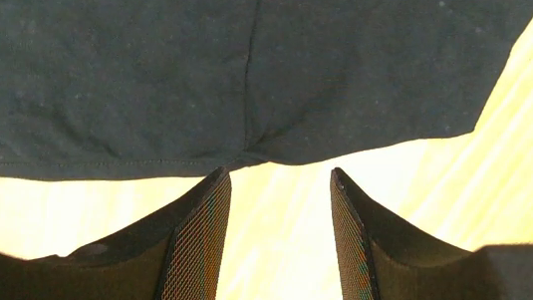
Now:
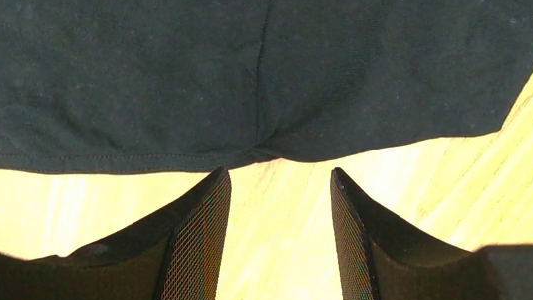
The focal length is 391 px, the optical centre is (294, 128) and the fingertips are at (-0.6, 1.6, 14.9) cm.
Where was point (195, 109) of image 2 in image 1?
[188, 116]
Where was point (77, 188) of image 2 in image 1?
[75, 194]
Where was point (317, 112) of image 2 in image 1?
[302, 117]
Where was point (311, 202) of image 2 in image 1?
[299, 204]
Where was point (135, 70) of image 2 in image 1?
[131, 80]
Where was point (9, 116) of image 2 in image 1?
[11, 125]
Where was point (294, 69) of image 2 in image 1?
[279, 77]
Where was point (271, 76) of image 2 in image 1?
[258, 84]
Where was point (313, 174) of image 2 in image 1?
[300, 177]
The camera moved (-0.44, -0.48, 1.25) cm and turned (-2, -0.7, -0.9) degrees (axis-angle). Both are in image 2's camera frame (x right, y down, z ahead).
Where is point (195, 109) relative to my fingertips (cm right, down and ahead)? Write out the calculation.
In image 1: (188, 116)
Lens distortion: small
Without the rotation = (188, 116) rotated by (2, 0.7, 0.9) degrees = (193, 101)
Disparity in y = 101 - 109 = -8 px, too small to triangulate
Estimated depth: about 18.6 cm
Right of the camera = (x - centre x) * depth / focal length = (195 - 294) * 18.6 / 391 = -4.7 cm
Down from the camera = (y - centre y) * depth / focal length = (109 - 128) * 18.6 / 391 = -0.9 cm
Offset = (right, down, depth) - fingertips = (-4.7, -0.9, 18.6) - (-0.6, 1.6, 14.9) = (-4.1, -2.5, 3.7) cm
Between the fingers? no
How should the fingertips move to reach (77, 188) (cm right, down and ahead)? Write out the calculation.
In image 1: (75, 194)
Lens distortion: small
Without the rotation = (75, 194) rotated by (2, 0.7, 0.9) degrees = (81, 176)
Disparity in y = 176 - 188 = -12 px
Pixels from centre = 176 - 128 = 48 px
Depth = (focal length * move down - pixels from centre * move ahead) / disparity = (391 * (-0.48) - 48 * 1.25) / (-12) = (-187.68 - 60) / (-12) = -247.68 / (-12) = 20.6 cm
Right of the camera = (x - centre x) * depth / focal length = (77 - 294) * 20.6 / 391 = -11.4 cm
Down from the camera = (y - centre y) * depth / focal length = (188 - 128) * 20.6 / 391 = 3.2 cm
Offset = (right, down, depth) - fingertips = (-11.4, 3.2, 20.6) - (-0.6, 1.6, 14.9) = (-10.8, 1.6, 5.7) cm
Between the fingers? no
